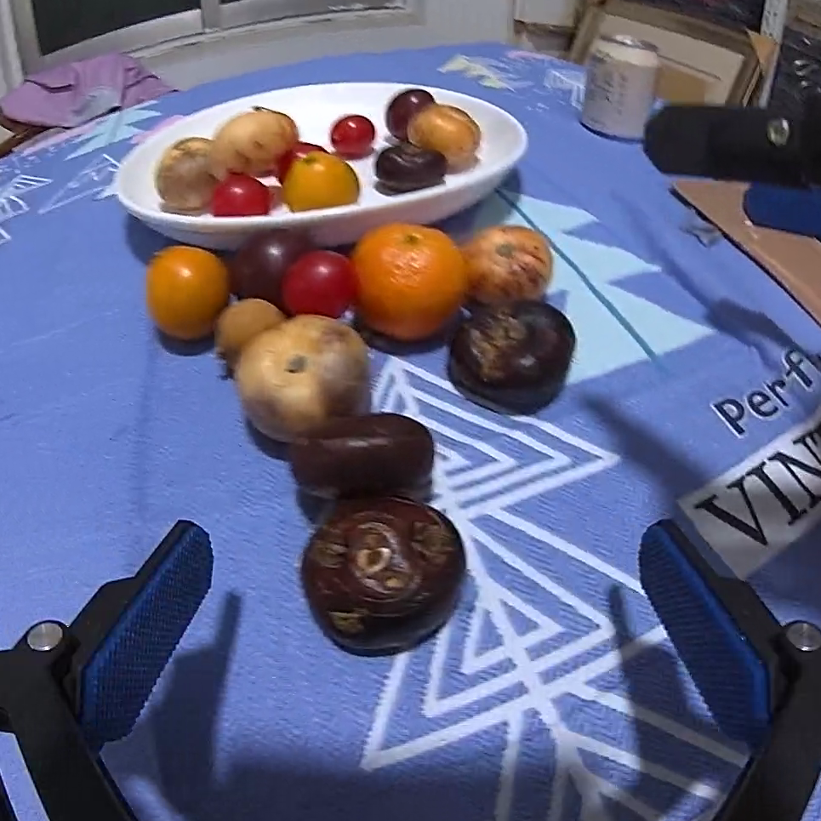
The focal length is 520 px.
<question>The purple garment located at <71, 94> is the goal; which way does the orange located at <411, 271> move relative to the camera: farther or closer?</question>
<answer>farther</answer>
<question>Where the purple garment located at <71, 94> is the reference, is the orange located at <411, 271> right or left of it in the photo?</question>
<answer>right</answer>
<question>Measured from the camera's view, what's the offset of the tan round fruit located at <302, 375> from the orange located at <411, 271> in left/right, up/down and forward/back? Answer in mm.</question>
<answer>left: 33, down: 38, back: 30</answer>
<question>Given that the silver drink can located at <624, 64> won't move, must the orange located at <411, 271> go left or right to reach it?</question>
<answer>right</answer>
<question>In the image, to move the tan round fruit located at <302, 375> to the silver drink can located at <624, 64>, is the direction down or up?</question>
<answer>up</answer>
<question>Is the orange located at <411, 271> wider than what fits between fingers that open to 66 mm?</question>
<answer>No</answer>
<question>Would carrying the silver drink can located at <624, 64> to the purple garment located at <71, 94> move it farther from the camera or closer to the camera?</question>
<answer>farther</answer>
